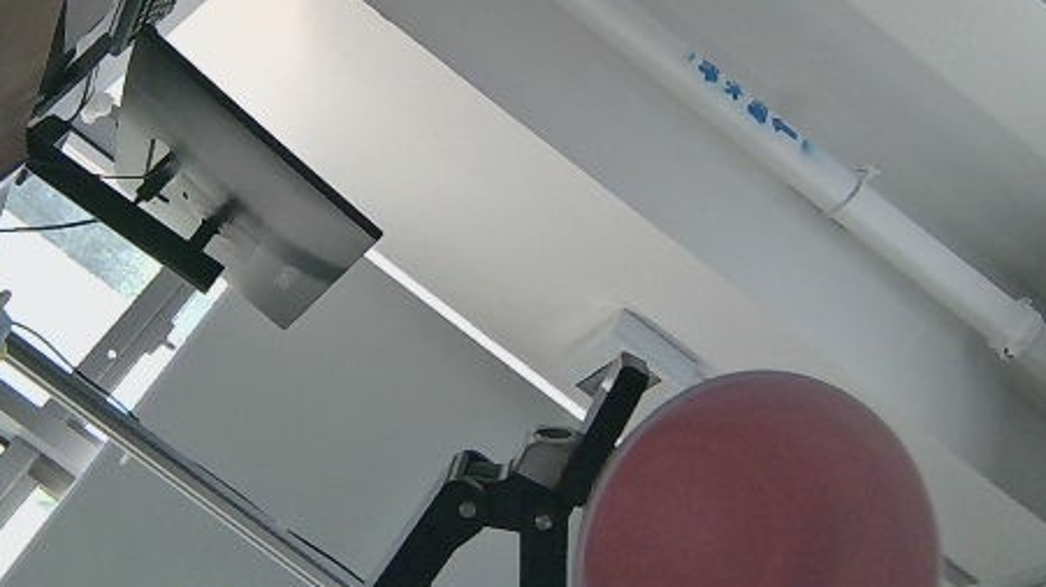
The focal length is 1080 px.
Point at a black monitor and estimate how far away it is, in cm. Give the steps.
Position in the image: (221, 184)
Edge pixels: (123, 98), (332, 282)
Size in the image = sqrt((332 - 123)**2 + (282 - 98)**2) = 278 px
Actual size ~ 30.9 cm
Depth = focal length * actual size / size in the image = 1080 * 30.9 / 278 = 120.0 cm
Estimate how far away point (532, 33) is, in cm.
259.0
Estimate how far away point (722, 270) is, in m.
2.508
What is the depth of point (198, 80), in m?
1.063
